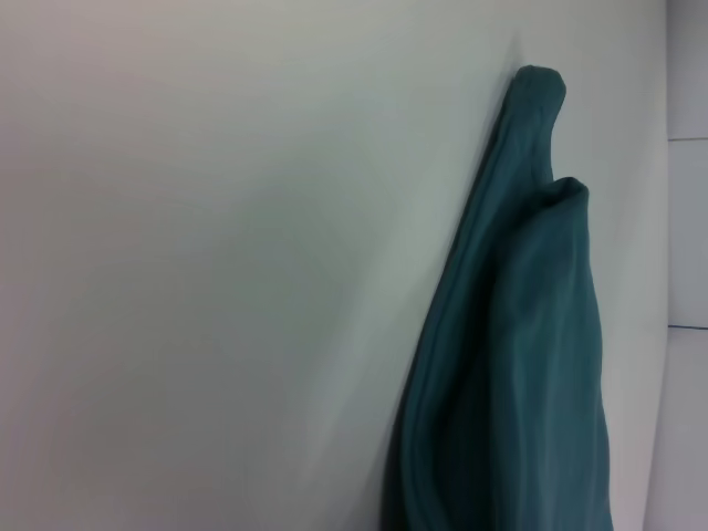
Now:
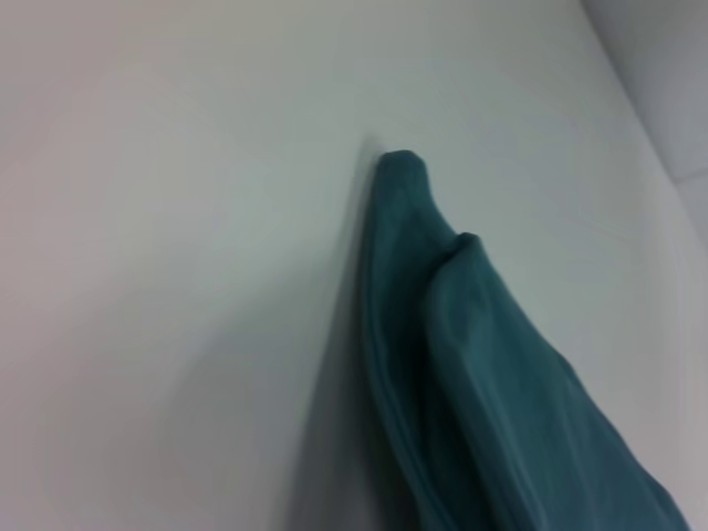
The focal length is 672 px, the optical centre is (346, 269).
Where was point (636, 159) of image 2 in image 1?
[657, 98]
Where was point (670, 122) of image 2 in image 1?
[700, 78]
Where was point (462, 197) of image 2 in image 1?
out of view
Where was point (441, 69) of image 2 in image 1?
out of view
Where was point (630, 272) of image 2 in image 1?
[624, 192]
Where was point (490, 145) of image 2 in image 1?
out of view
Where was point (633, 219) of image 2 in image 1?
[640, 147]
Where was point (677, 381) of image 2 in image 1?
[624, 320]
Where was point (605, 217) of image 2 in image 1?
[625, 122]
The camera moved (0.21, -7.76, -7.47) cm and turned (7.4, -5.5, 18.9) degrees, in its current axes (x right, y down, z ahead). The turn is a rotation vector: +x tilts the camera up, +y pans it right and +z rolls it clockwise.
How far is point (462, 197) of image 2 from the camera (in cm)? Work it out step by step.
Match in image 1: out of view, so can't triangulate
Depth by eye ≈ 36.9 cm
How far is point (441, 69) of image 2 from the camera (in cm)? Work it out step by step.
Match in image 1: out of view, so can't triangulate
Depth by eye ≈ 40.5 cm
